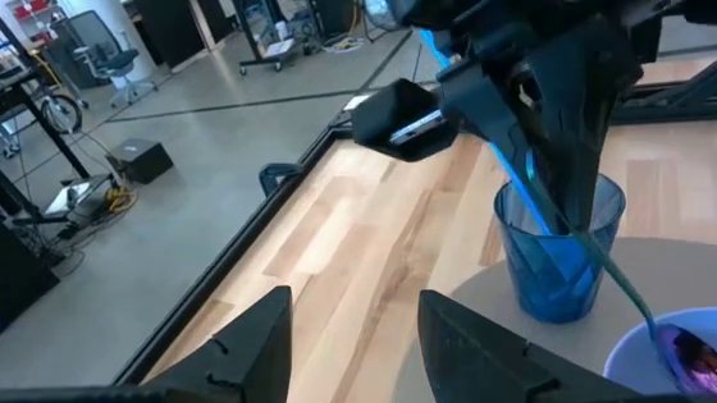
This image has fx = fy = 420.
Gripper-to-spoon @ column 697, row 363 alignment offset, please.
right: 226 millimetres; down: 110 millimetres
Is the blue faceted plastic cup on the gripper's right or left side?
right
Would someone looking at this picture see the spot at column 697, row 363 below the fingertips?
yes
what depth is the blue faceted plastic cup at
around 317 millimetres
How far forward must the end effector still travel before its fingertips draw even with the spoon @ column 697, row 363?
around 119 millimetres
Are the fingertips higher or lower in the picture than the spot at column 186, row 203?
lower
